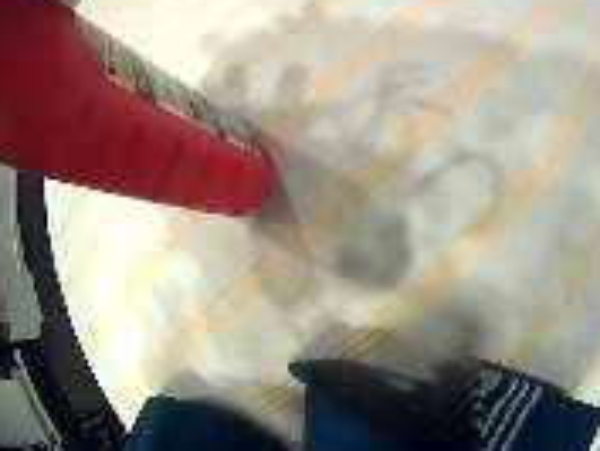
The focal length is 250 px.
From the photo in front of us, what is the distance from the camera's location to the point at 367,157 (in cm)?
13.8

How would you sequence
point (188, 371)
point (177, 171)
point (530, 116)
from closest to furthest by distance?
1. point (177, 171)
2. point (530, 116)
3. point (188, 371)

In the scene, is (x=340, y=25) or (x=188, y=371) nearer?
(x=340, y=25)

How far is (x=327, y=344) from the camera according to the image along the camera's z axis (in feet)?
0.459

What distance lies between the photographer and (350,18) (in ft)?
0.485

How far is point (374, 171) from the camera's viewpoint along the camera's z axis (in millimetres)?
137

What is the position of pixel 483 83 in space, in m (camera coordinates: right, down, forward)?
(0.111, -0.086, 0.115)

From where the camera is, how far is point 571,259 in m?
0.094

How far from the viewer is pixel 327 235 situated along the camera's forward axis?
0.144m

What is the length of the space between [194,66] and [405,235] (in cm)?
21.8

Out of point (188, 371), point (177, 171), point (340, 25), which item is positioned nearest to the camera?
point (177, 171)

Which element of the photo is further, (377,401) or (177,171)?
(377,401)

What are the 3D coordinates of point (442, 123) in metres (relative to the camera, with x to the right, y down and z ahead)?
(0.081, -0.057, 0.124)

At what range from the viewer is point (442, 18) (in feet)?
0.408

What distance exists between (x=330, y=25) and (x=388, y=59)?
56 mm

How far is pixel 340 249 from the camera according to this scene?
140 millimetres

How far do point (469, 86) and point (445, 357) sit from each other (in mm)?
161

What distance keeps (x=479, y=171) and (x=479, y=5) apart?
5.46 inches

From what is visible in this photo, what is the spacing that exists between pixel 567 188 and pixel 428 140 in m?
0.092

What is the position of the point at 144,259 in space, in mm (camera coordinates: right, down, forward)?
(-124, 30, 191)

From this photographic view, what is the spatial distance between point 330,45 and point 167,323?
0.764 feet

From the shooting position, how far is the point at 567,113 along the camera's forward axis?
0.094m
